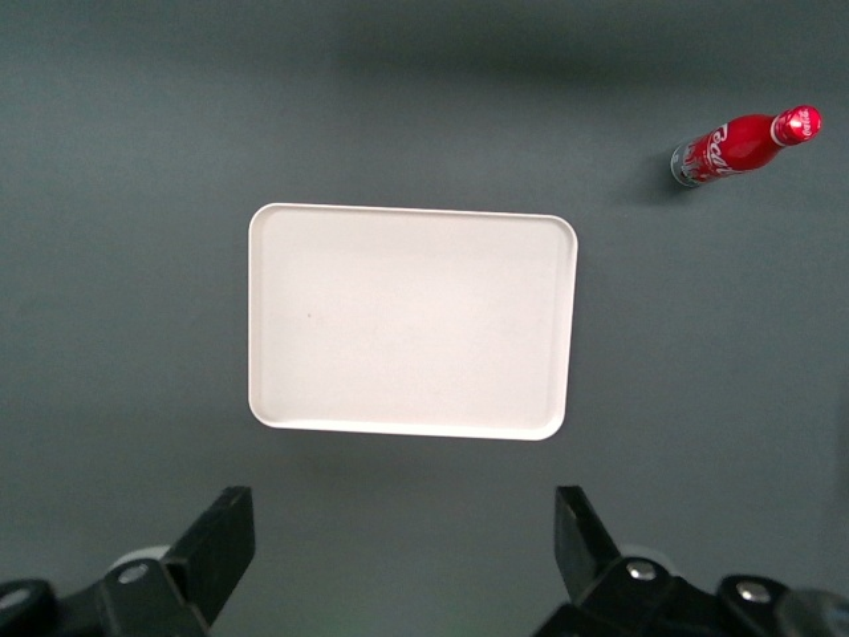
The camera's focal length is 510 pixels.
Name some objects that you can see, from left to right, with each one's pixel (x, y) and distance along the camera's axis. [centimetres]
1. white rectangular tray: [364, 320], 60.6 cm
2. red bottle: [748, 142], 44.9 cm

